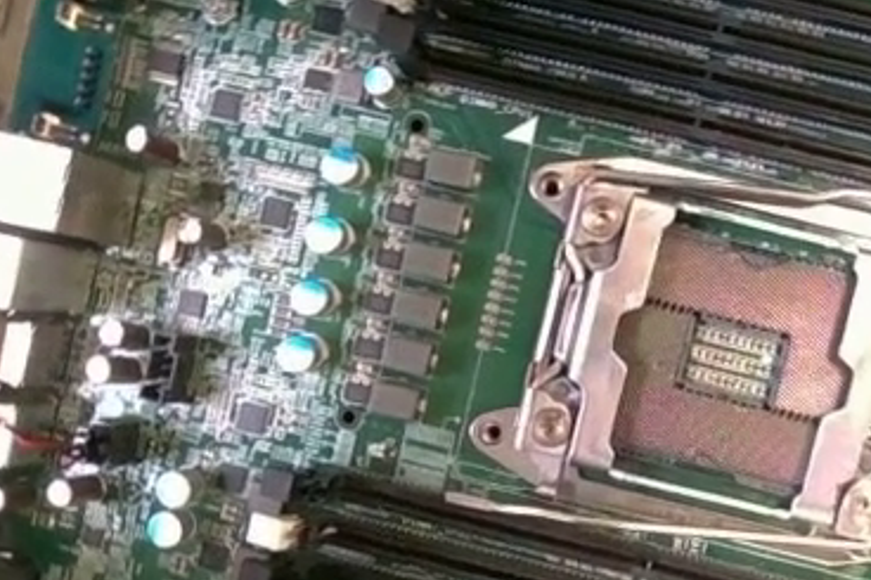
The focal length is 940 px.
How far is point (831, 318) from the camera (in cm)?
20.0
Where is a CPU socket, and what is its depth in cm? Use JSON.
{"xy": [737, 346], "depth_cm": 20.2}
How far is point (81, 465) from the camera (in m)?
0.210
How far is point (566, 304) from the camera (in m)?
0.201
